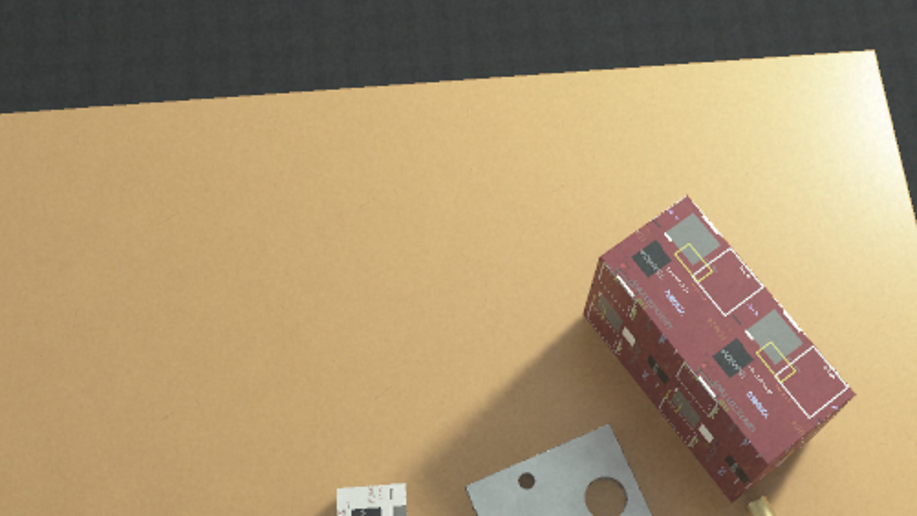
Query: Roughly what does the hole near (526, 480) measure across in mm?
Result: 12 mm.
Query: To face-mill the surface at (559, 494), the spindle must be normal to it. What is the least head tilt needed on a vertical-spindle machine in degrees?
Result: 0 deg.
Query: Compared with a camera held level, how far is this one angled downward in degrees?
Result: 70 deg.
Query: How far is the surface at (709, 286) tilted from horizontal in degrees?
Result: 0 deg.
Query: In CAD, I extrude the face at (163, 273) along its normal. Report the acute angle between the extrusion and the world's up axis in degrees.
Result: 0 deg.
